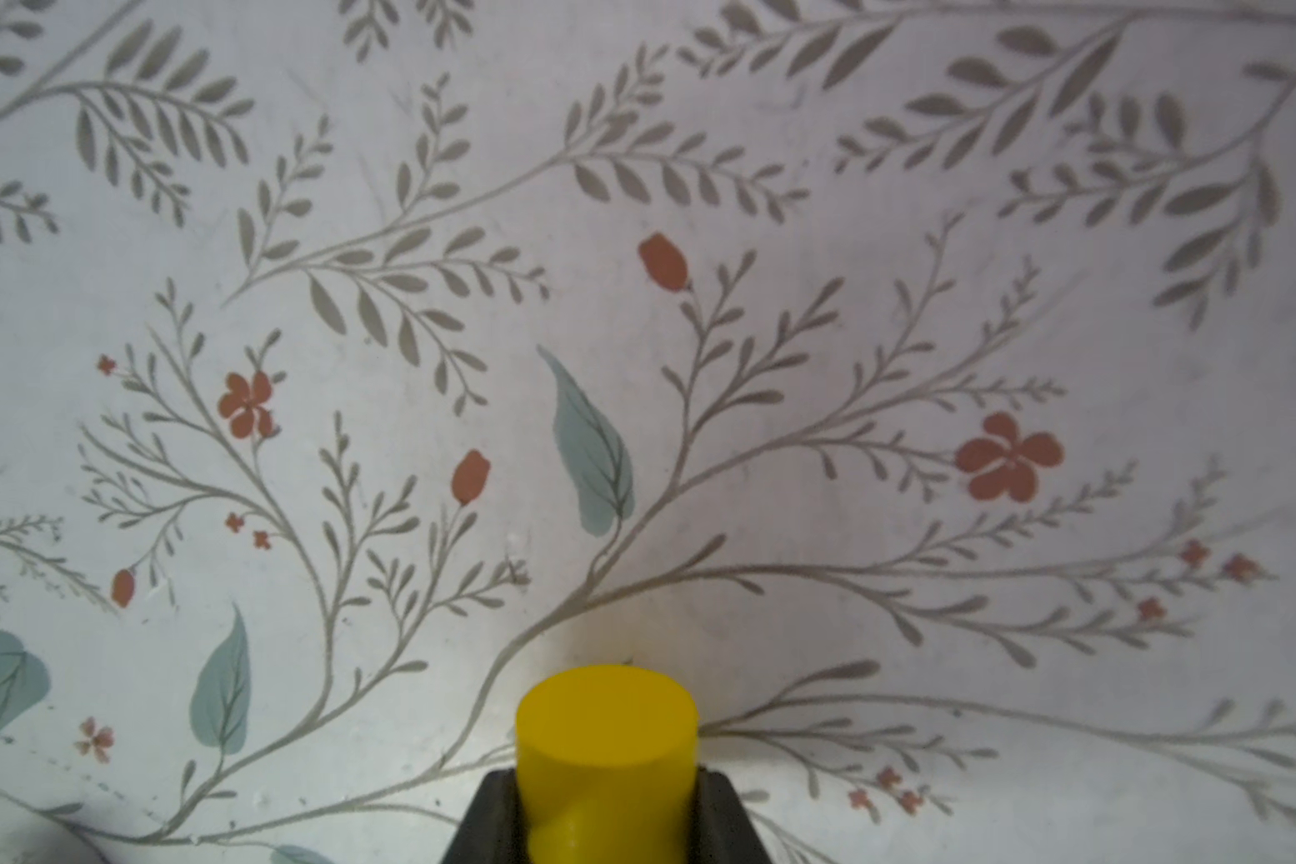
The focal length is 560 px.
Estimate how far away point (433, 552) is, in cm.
11.0
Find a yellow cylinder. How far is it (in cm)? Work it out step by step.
Position in the image: (605, 723)
Opposite edges: (522, 811), (690, 811)
Size in pixels = 690 - 522 = 168 px
Physical size ≈ 2.5 cm
Distance = focal length * physical size / size in pixels = 560 * 2.5 / 168 = 8.3 cm
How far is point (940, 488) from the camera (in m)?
0.093
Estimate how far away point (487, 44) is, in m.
0.094
